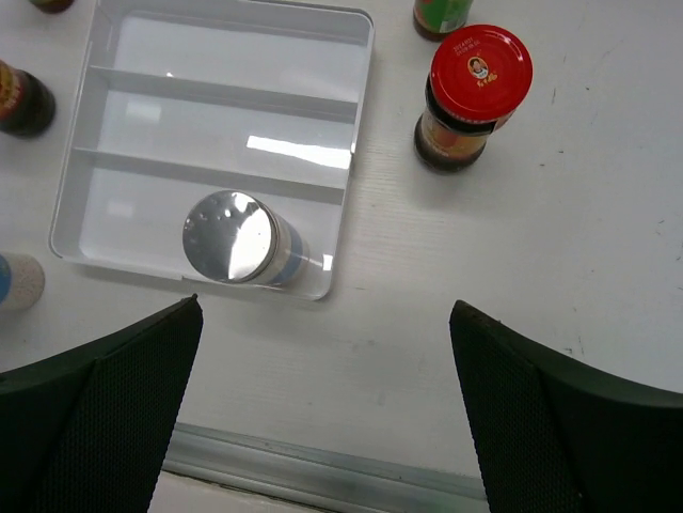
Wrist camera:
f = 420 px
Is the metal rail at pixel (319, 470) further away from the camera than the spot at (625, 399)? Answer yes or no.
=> Yes.
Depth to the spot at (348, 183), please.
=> ~15.2in.
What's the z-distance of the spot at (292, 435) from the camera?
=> ~15.5in.
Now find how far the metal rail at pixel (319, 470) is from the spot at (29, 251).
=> ~14.5in.
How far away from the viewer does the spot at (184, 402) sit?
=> ~15.9in.
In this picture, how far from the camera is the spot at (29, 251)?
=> ~16.9in.
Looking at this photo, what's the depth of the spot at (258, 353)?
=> ~15.8in.
